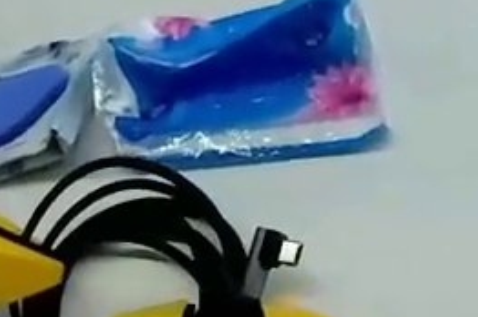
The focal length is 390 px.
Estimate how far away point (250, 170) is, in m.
0.163
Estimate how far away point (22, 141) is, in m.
0.218
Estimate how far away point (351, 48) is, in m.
0.167
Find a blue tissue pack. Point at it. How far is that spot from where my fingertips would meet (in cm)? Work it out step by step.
Where the fingertips would meet: pixel (251, 294), depth ≈ 12.8 cm
Blue tissue pack: pixel (272, 82), depth ≈ 18.0 cm
Ahead = object depth - fingertip depth = 18.0 - 12.8 = 5.2 cm
Right of the fingertips ≈ 1.4 cm
Down from the fingertips ≈ -8.1 cm
Straight-line distance = √(ahead² + right² + down²) = √(5.2² + 1.4² + (-8.1)²) = 9.7 cm
